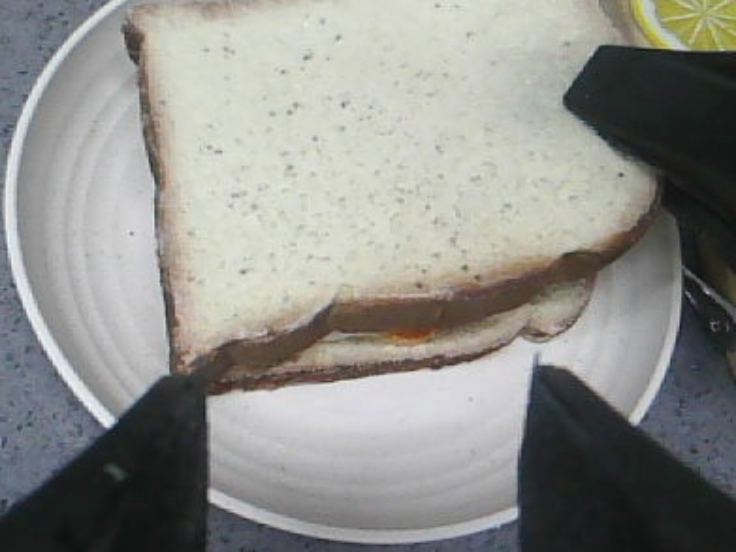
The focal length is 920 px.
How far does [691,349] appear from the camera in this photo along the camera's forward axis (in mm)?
300

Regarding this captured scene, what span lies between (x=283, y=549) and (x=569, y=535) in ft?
0.515

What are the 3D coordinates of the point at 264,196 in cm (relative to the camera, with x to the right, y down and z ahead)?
(-2.7, -2.1, 23.8)

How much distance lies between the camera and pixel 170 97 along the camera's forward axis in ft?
0.816

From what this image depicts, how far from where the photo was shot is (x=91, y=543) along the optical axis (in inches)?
3.13

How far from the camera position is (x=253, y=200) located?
23.7 centimetres

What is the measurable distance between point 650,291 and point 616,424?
19.5 centimetres

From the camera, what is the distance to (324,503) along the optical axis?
24.1cm

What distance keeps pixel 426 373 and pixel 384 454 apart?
0.094ft

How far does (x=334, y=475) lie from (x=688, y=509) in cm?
17.4

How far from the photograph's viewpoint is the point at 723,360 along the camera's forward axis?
0.300 meters

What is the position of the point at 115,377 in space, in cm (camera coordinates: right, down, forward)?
(-6.6, 2.6, 24.4)

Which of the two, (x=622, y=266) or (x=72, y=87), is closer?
(x=72, y=87)

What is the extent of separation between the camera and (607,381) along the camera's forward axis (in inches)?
10.80

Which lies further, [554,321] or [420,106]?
[554,321]

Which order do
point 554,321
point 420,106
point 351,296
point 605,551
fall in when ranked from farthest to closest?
point 554,321 > point 420,106 > point 351,296 > point 605,551

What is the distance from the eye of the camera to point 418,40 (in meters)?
0.264

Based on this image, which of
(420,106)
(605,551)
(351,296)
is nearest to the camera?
(605,551)

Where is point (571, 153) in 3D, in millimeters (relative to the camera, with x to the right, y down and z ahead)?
(55, -33, 248)

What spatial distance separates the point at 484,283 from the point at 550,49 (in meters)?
0.075

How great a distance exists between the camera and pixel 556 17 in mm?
267

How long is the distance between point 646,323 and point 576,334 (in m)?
0.021

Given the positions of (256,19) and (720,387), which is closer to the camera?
(256,19)
